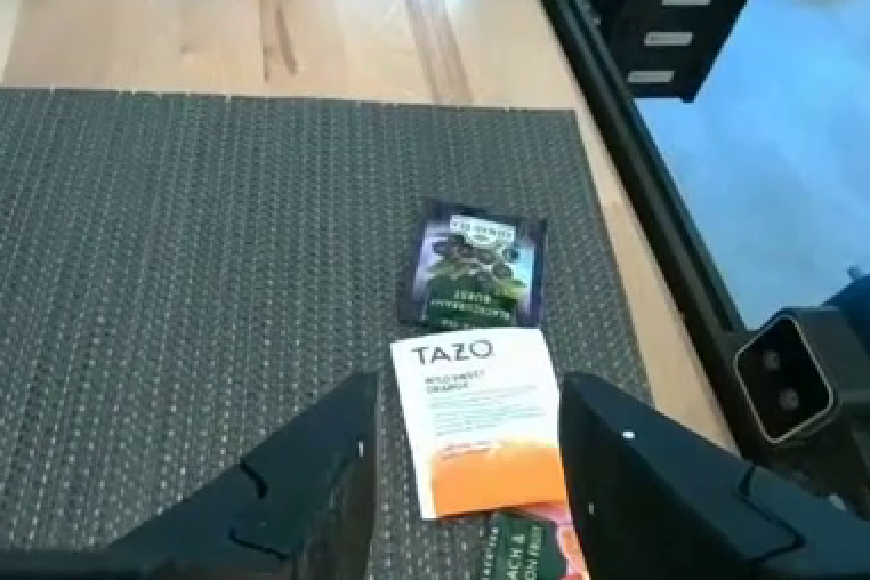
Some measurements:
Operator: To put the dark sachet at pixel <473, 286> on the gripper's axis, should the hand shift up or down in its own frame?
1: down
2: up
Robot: 1
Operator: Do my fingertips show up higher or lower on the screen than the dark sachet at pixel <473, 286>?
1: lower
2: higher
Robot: 1
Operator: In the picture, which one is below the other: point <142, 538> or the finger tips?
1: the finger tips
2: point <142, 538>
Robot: 2
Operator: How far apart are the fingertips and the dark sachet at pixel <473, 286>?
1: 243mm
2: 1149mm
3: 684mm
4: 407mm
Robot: 1
